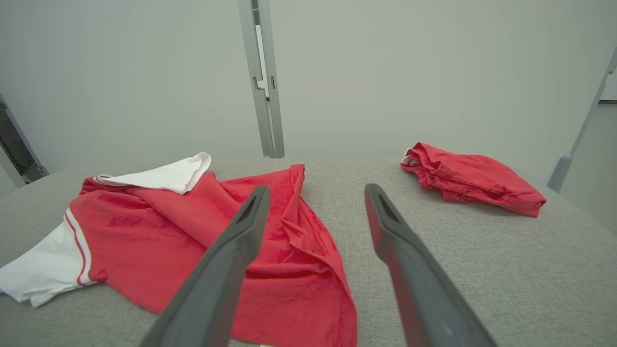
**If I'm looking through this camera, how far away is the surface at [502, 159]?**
30.2 inches

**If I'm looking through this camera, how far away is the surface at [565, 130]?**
27.8 inches

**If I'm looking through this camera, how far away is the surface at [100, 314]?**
8.6 inches

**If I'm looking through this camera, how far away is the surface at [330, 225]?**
11.8 inches

